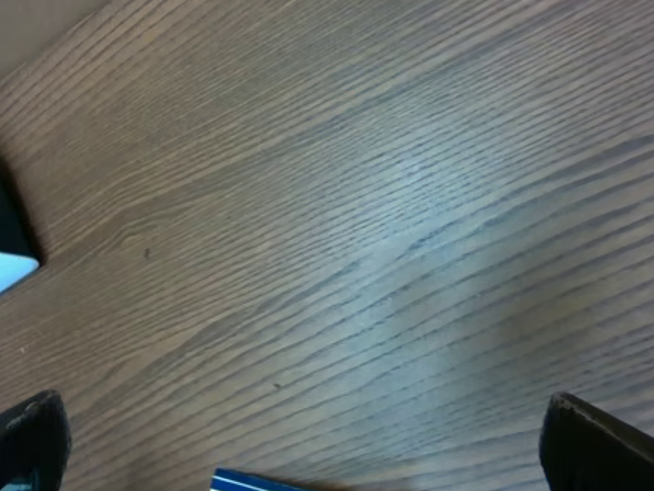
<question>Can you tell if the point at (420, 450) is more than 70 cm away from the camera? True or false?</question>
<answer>False.</answer>
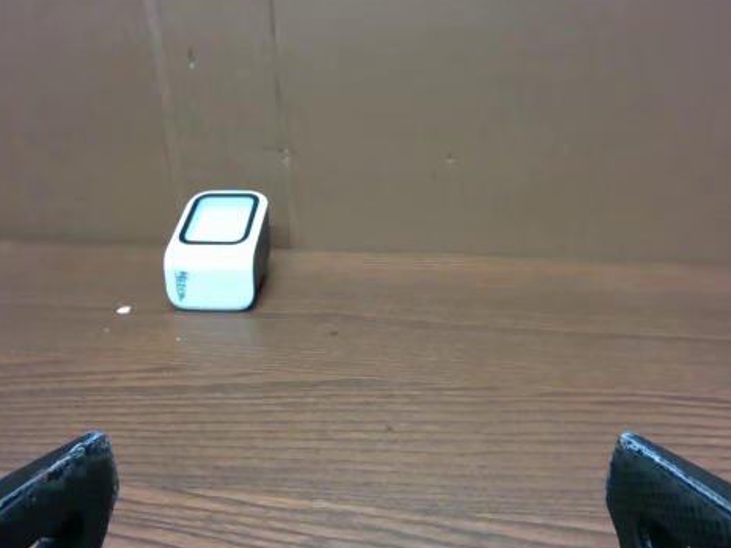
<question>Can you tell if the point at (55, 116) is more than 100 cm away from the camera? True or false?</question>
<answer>False.</answer>
